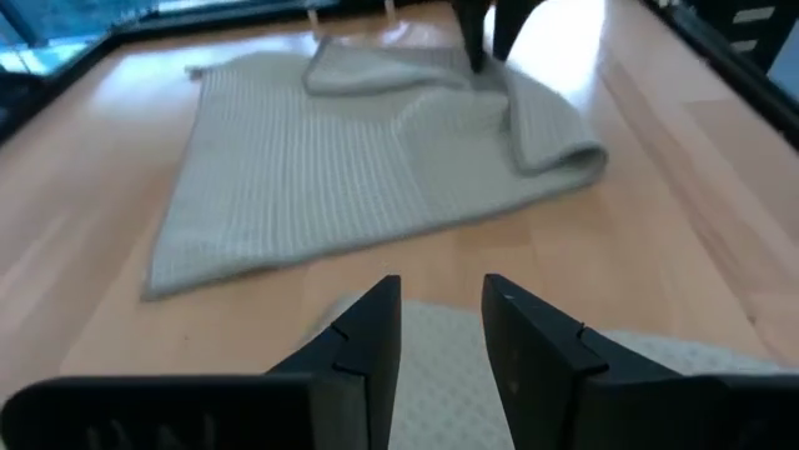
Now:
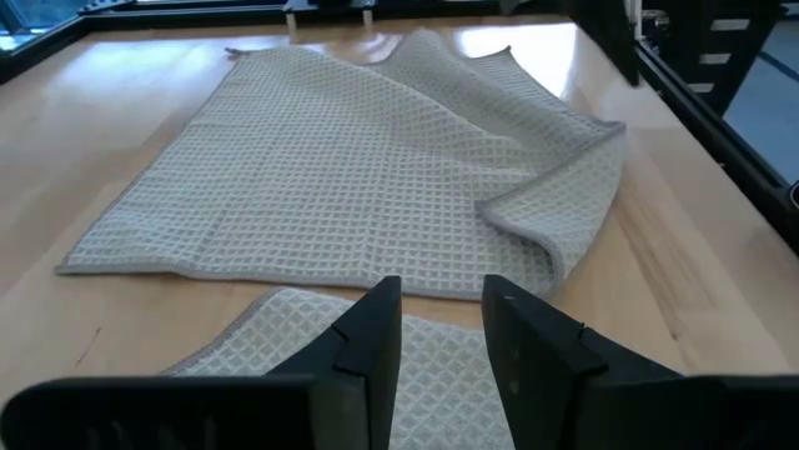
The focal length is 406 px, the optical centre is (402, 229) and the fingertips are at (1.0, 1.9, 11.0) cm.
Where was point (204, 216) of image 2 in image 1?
[259, 217]
